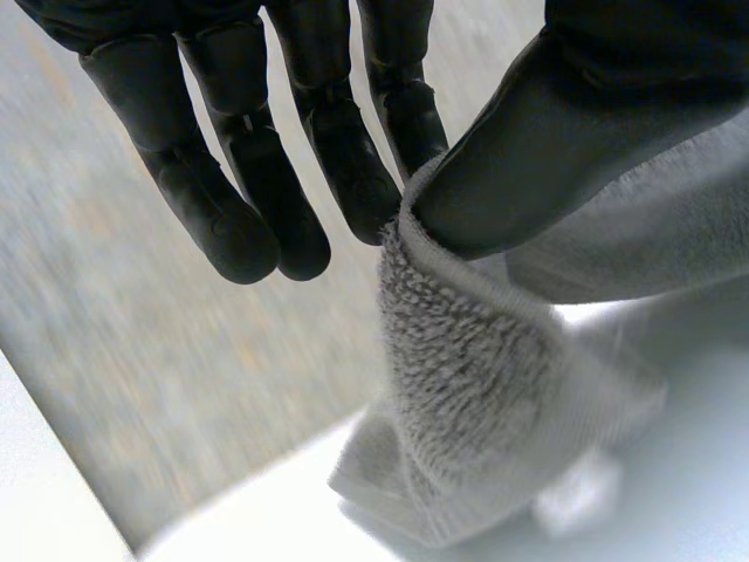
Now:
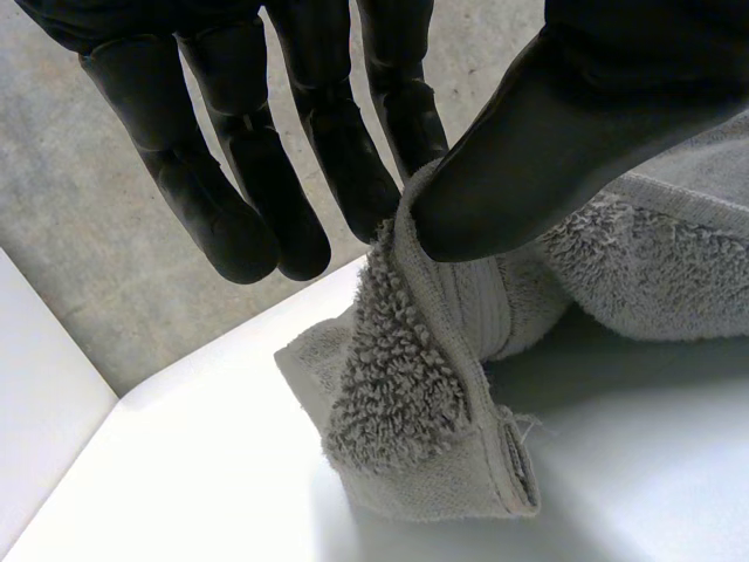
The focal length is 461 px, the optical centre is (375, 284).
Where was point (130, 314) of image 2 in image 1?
[155, 460]
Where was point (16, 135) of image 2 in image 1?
[58, 279]
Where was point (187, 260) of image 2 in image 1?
[219, 400]
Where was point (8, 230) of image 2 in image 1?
[38, 373]
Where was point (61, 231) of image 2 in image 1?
[91, 373]
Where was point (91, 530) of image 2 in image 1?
out of view
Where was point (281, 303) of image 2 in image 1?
[316, 446]
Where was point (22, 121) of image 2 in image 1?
[65, 265]
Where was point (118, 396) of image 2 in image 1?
[135, 553]
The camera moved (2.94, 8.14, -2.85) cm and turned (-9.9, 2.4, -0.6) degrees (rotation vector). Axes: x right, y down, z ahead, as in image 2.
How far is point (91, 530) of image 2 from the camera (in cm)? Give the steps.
Match in image 1: out of view, so can't triangulate
Depth by eye ≈ 32.4 cm
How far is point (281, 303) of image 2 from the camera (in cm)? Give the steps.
Match in image 1: (316, 446)
Lens distortion: small
With the camera's turn undone = (316, 446) rotated by (9.9, -2.4, 0.6) degrees = (298, 361)
Parallax in y = 361 − 303 = 58 px
Pixels from centre = 361 − 284 = 77 px
Depth = (focal length × move down − pixels from centre × move ahead) ÷ parallax = (461 × 8.14 − 77 × (-2.85)) ÷ 58 = (3752.54 − (-219.45)) ÷ 58 = 3971.99 ÷ 58 = 68.5 cm
